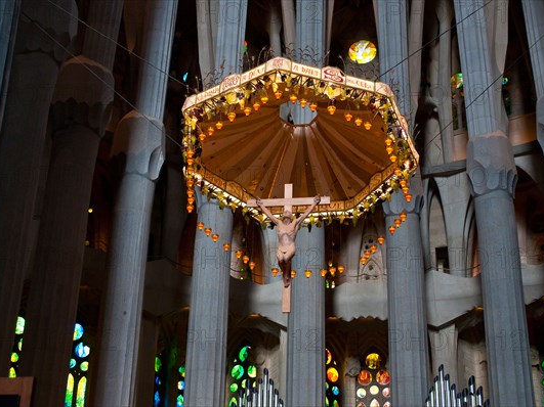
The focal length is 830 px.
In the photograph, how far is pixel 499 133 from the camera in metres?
17.0

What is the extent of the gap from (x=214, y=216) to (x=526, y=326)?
20.9ft

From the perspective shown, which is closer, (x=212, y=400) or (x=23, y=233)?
(x=23, y=233)

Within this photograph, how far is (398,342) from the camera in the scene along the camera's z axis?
1633cm

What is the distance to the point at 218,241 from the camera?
16592mm

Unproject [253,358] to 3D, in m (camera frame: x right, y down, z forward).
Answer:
(-0.47, 3.95, 21.21)

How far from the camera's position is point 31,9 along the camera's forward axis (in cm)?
1261

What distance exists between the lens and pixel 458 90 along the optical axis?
22.6 metres

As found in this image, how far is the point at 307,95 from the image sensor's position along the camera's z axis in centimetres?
1050

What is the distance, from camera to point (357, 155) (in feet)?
39.2

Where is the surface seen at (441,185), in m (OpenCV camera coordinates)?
(4.32, -0.46, 21.26)

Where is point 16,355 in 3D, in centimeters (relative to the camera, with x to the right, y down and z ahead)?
(-574, 343, 1885)

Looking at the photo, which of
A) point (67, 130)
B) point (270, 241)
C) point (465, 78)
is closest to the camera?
point (67, 130)

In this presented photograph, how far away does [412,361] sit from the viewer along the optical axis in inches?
631

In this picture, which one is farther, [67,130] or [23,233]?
[67,130]

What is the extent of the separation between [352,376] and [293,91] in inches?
500

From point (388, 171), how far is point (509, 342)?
5269 millimetres

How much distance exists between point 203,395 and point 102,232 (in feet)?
23.6

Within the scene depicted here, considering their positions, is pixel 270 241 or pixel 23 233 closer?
pixel 23 233

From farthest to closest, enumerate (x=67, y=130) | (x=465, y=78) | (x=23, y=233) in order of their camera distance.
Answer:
(x=465, y=78)
(x=67, y=130)
(x=23, y=233)

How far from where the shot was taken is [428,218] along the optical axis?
21517mm

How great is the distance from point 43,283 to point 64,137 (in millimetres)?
2814

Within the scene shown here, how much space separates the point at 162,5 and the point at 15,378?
43.2 ft
